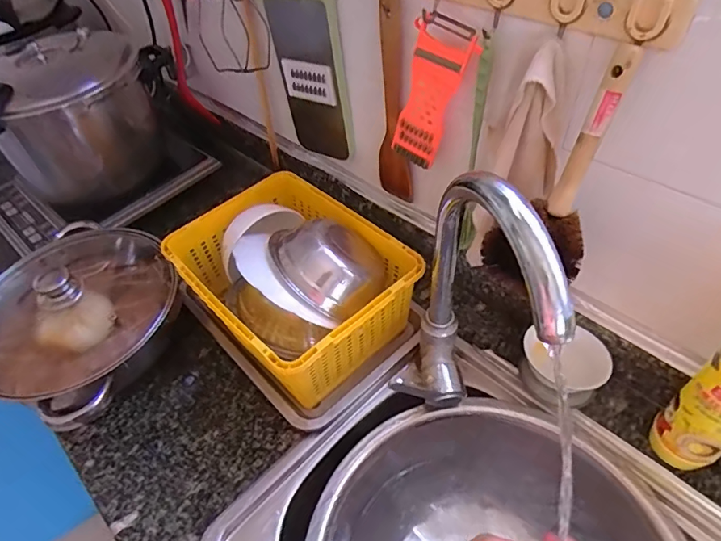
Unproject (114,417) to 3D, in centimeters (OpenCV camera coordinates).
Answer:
(-30.5, 18.3, 57.1)

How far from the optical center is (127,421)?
1.864 feet

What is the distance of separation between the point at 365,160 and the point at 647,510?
0.53 m

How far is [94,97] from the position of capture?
672 mm

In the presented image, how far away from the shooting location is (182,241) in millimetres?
620

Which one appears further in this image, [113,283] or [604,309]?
[113,283]

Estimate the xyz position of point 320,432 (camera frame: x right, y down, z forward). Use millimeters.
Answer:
(-47, 186, 539)

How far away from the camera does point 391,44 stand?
52.8 centimetres

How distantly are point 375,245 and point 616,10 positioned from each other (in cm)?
34.3

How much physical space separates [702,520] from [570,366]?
0.585 ft

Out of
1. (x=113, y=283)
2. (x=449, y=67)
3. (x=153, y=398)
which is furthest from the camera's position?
(x=113, y=283)

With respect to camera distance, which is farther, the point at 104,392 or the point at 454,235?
the point at 104,392

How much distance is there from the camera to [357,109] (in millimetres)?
650

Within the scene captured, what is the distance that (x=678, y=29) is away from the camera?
346 millimetres

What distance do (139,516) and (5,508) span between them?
65.9 cm

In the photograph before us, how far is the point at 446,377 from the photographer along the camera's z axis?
509 mm

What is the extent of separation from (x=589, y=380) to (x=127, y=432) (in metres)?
0.53

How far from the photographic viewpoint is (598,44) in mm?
387

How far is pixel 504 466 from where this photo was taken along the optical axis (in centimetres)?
54.8

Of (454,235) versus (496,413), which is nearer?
(454,235)

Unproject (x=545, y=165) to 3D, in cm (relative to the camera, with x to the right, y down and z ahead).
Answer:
(17.6, -10.1, 45.9)

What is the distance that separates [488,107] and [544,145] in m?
0.07

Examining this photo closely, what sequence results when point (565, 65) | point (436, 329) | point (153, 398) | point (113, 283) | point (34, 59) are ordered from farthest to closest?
point (34, 59) → point (113, 283) → point (153, 398) → point (436, 329) → point (565, 65)
